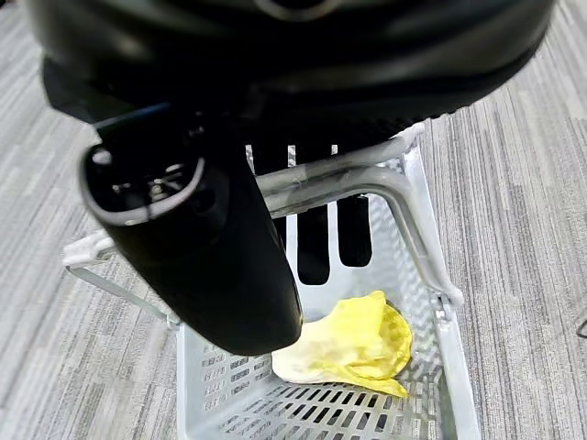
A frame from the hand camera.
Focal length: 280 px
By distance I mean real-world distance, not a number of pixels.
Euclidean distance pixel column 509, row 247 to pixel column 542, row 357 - 0.229 meters
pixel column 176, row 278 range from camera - 0.062 meters
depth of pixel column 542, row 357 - 0.529 meters
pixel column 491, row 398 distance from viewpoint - 0.512 meters
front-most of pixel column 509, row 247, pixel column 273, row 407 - Pixel column 273, row 407
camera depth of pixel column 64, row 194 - 0.945 meters
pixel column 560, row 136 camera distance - 0.744 meters
